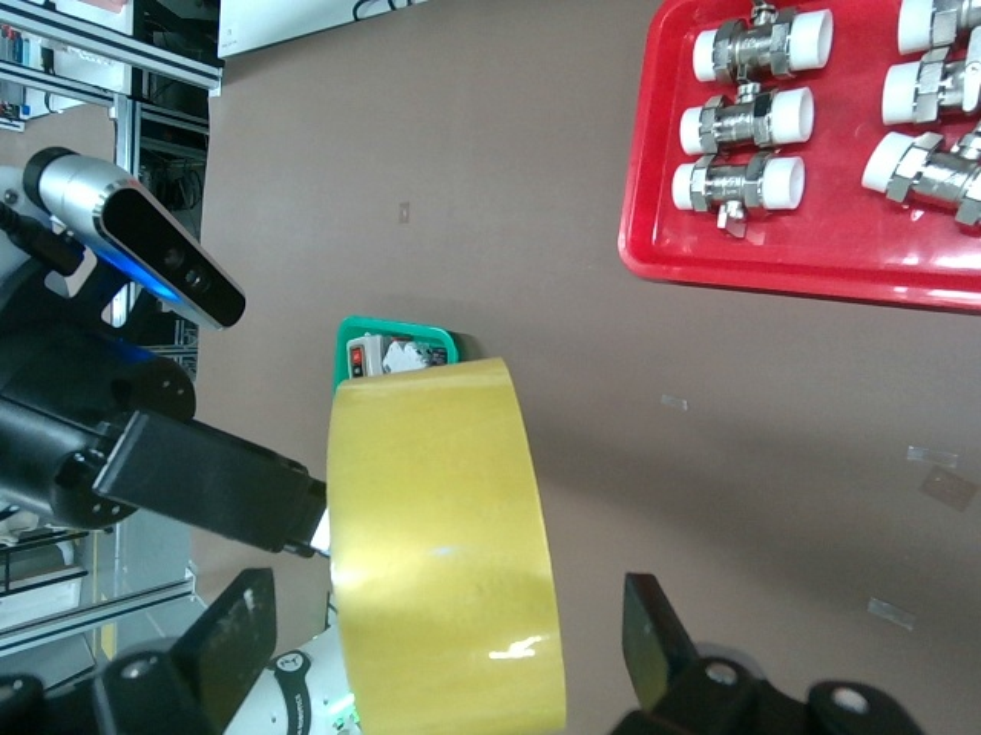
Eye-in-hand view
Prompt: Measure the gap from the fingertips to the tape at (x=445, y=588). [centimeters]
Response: Roughly 1.4 cm.

